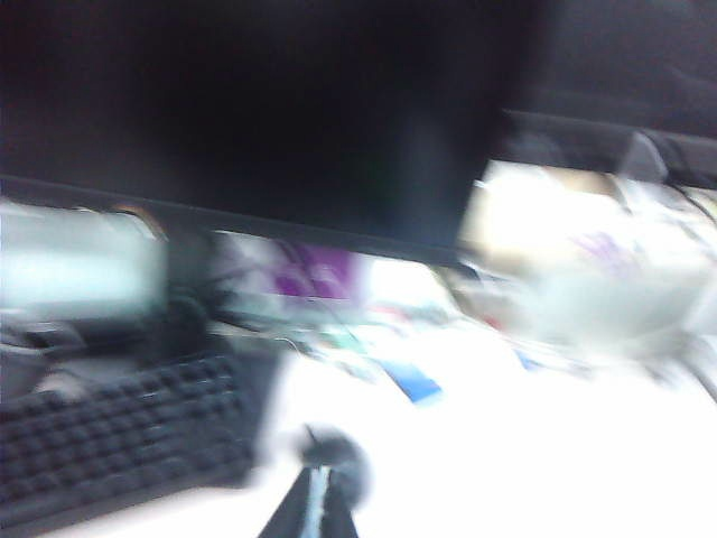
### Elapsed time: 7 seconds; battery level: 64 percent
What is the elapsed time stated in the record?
7 seconds

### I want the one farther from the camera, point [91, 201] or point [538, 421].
point [538, 421]

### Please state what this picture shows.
The picture shows a blurred, tilted view of a cluttered white desk with a black keyboard, a dark mouse and a large dark screen above them.

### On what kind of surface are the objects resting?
The objects are resting on a white, brightly lit desk or tabletop.

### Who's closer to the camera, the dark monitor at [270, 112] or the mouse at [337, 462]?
dark monitor

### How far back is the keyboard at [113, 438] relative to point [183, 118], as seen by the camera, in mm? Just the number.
99

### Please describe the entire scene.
A white desk is seen at a tilt with strong motion blur, with a black keyboard at the lower left and a dark mouse beside it. Large dark screens fill the upper part of the view, and assorted clutter, including a purple item, a small blue item and whitish bag-like shapes, lies behind. The tip of a dark gripper is visible at the bottom edge.

